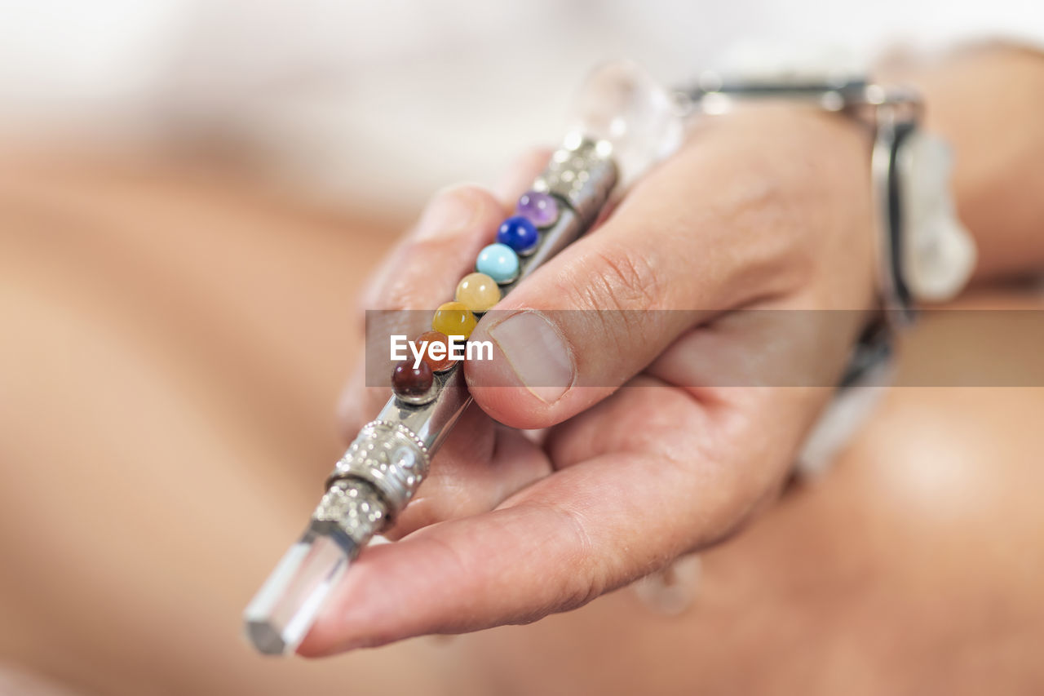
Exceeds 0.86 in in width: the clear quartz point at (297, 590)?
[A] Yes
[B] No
[B] No
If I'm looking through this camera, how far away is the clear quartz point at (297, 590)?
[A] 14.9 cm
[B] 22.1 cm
[B] 22.1 cm
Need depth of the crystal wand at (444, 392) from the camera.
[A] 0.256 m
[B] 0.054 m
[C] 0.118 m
[A] 0.256 m
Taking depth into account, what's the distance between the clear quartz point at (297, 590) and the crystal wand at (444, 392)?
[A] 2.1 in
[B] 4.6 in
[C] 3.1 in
[A] 2.1 in
